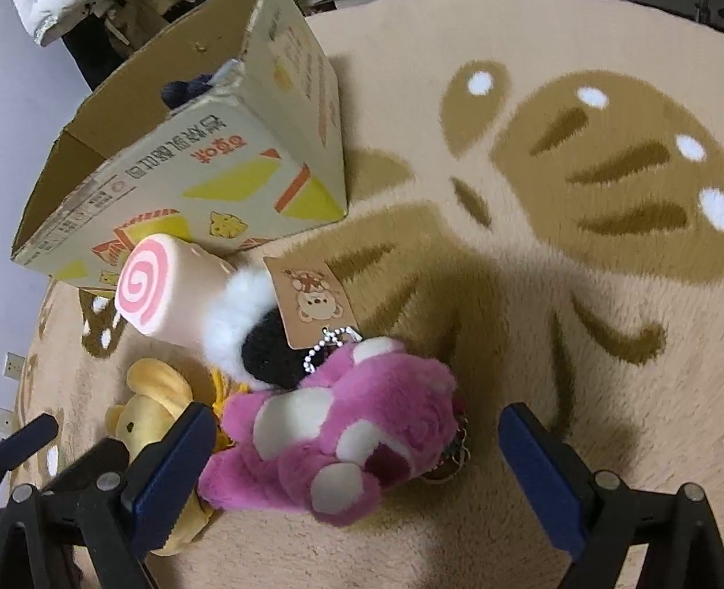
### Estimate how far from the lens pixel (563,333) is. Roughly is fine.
0.14 metres.

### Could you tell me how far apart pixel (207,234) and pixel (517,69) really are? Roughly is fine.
0.24 metres.

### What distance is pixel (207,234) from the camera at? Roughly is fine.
0.20 metres.

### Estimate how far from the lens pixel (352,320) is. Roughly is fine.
0.17 metres.

